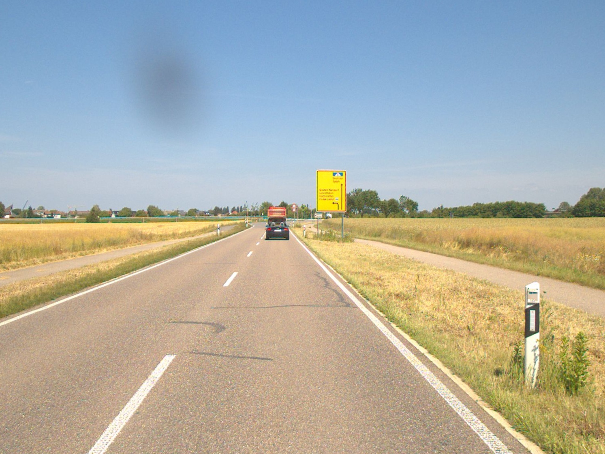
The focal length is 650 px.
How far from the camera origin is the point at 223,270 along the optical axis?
1975cm

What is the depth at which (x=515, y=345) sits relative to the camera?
7642 mm

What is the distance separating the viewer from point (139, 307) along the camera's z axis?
1145 centimetres

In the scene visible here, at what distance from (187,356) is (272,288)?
7.34m

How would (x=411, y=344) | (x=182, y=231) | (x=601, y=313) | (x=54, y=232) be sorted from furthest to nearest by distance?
(x=182, y=231) > (x=54, y=232) > (x=601, y=313) > (x=411, y=344)

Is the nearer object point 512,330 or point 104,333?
point 104,333

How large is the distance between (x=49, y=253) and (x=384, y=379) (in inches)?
1136

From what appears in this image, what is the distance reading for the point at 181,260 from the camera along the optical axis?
82.4ft

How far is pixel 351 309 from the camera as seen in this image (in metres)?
11.3

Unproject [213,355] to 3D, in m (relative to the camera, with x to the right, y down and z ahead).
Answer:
(-1.01, 1.39, 7.44)

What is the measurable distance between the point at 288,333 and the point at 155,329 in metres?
1.87

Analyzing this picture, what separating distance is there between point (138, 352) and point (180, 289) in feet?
23.0

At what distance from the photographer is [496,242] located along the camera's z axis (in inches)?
1311

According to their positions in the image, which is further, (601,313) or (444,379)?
(601,313)

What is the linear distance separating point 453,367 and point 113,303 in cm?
716

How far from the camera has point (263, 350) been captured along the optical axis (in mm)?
7729

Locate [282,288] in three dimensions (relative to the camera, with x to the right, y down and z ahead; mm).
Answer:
(-461, 1316, 14744)

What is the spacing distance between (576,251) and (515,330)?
1514 centimetres

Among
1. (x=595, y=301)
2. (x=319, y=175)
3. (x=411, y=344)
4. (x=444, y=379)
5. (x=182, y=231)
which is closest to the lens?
(x=444, y=379)

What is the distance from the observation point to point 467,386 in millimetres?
6245

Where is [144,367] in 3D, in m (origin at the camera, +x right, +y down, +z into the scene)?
(-1.66, 1.40, 6.86)

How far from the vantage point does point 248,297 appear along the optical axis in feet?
42.1

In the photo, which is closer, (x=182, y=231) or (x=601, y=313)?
(x=601, y=313)
